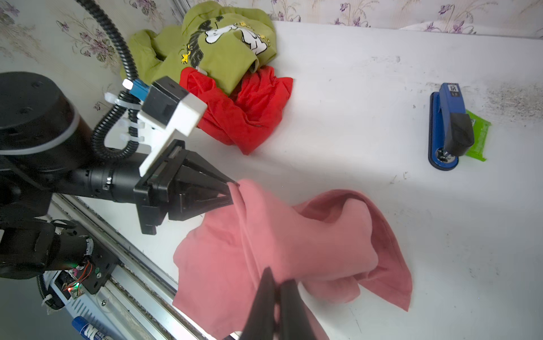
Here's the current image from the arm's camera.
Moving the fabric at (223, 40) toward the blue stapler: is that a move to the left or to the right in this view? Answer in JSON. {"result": "right"}
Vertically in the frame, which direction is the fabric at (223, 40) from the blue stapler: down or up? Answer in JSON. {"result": "up"}
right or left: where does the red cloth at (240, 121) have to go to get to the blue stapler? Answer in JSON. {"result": "right"}
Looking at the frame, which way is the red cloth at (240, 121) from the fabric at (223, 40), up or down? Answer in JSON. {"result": "down"}
